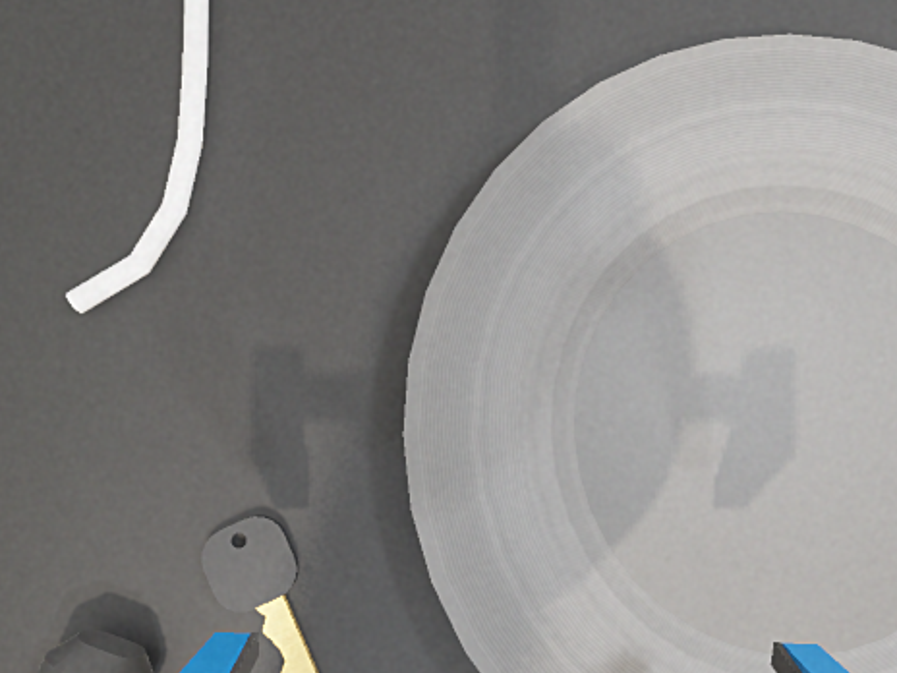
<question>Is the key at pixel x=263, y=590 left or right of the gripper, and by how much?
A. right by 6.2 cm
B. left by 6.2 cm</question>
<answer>B.</answer>
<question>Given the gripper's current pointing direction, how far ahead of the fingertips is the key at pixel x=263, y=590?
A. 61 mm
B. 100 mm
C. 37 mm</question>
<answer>C.</answer>
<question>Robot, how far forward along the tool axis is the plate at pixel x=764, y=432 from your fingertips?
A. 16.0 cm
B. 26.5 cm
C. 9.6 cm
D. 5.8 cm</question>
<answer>D.</answer>
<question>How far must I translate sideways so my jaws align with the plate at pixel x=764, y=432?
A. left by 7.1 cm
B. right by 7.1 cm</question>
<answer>B.</answer>
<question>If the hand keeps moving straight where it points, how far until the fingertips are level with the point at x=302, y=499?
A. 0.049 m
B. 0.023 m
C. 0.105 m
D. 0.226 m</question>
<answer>A.</answer>
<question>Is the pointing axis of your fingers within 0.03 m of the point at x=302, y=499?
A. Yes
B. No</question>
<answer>B.</answer>
